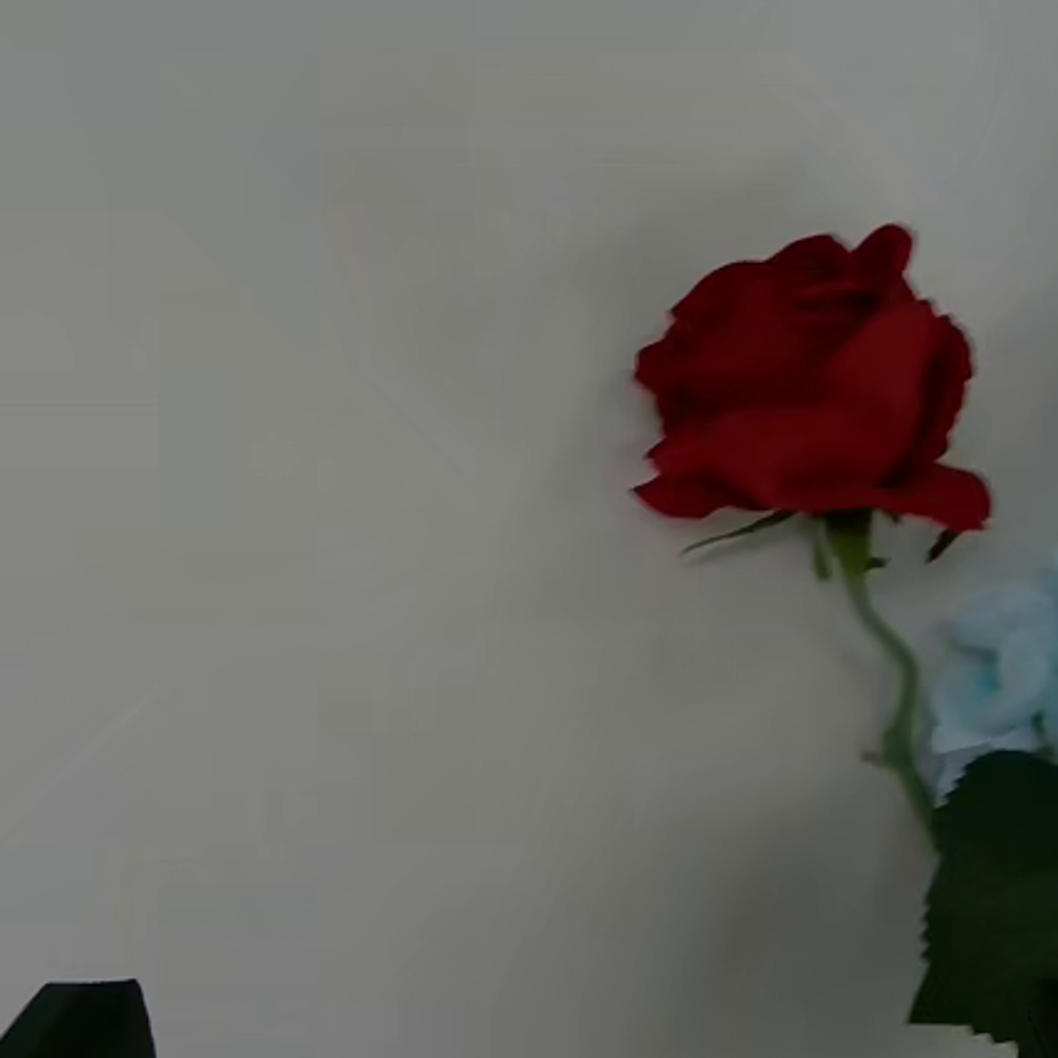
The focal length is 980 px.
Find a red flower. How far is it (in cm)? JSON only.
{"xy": [816, 375], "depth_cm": 21.7}
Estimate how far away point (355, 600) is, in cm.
25.9
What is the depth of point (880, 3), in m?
0.288
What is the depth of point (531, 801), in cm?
26.8
